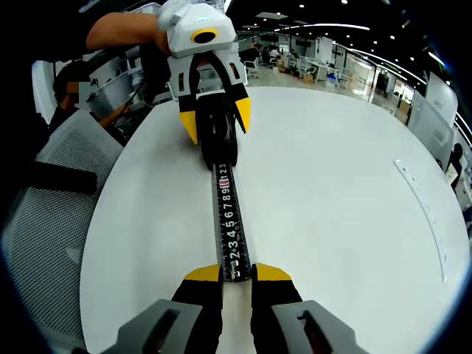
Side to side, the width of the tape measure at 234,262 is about 2.4 centimeters.
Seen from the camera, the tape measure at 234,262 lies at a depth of 11.7 centimeters.
